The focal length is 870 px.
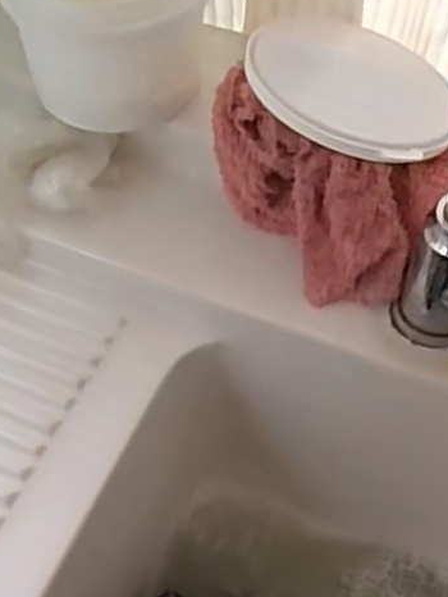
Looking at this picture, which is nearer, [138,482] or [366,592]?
[138,482]

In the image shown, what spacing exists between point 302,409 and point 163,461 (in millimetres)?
110

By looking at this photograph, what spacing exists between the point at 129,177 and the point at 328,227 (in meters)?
0.135

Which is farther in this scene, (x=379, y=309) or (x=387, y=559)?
(x=387, y=559)

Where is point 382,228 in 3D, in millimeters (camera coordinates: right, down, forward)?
(87, -38, 494)

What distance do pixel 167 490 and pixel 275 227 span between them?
18.1 centimetres

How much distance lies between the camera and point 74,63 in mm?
532

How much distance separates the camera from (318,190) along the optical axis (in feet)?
1.634

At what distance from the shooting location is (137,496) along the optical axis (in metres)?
0.509

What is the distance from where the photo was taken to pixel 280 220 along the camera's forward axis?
0.535 metres

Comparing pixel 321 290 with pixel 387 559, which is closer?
pixel 321 290

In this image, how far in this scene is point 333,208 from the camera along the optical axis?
0.496 m

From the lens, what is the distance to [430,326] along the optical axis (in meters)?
0.494

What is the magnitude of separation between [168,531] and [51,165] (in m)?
0.250

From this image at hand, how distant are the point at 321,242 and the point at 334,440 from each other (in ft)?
0.491

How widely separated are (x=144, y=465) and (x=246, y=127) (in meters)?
0.204

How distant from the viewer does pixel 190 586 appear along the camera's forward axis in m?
0.571

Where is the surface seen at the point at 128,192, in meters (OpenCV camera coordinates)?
(-0.061, -0.067, 0.558)

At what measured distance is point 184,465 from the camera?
22.36 inches

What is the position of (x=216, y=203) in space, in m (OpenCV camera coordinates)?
(-0.005, -0.060, 0.559)

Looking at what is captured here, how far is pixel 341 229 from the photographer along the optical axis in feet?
1.639
